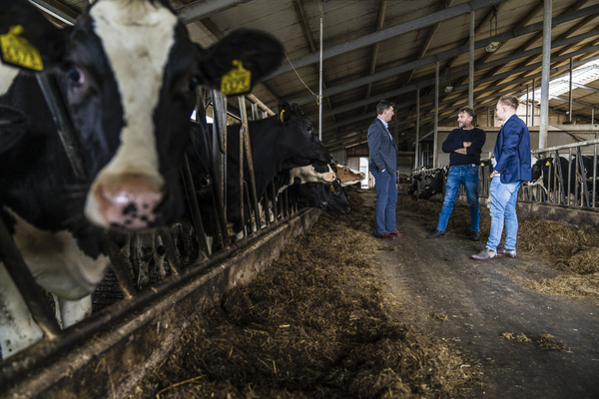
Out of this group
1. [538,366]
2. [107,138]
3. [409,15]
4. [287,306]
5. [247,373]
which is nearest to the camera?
[107,138]

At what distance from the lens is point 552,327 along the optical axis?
2182 mm

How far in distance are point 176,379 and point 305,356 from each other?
543 mm

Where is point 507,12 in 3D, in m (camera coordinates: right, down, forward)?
(6.27, -5.64, 10.90)

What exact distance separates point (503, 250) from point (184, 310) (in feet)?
11.8

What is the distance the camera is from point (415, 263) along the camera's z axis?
383cm

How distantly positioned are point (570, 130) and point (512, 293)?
16.0 m

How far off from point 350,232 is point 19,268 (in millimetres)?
4502

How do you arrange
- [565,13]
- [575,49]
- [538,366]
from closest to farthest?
[538,366] < [565,13] < [575,49]

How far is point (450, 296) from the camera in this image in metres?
2.77

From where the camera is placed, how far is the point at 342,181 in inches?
305

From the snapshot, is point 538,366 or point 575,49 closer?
point 538,366

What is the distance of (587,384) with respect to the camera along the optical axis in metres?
1.58

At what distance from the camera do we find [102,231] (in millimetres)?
1481

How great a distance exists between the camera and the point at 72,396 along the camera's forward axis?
1.05 meters

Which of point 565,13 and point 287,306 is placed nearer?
point 287,306

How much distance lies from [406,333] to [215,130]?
80.1 inches

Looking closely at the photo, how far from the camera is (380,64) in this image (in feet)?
41.4

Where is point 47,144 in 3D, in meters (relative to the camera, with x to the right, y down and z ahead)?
(-1.12, -0.25, 1.61)

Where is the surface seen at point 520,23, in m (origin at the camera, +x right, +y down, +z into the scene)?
(7.39, -5.89, 12.09)

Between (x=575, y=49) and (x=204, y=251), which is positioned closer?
(x=204, y=251)

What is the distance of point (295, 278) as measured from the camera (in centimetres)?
282

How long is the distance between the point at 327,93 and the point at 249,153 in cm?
991
